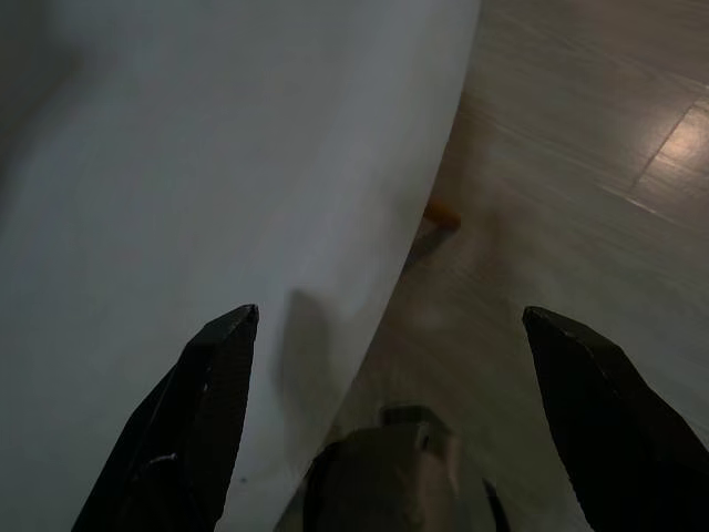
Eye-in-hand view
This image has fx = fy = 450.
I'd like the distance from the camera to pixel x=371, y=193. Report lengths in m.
~0.156m
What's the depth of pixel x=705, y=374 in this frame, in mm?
~444mm
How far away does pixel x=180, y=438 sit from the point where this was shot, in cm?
~6.8cm
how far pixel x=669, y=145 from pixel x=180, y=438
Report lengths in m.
~0.623m
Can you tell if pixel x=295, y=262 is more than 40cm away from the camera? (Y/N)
N
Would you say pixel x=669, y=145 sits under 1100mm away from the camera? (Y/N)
Y
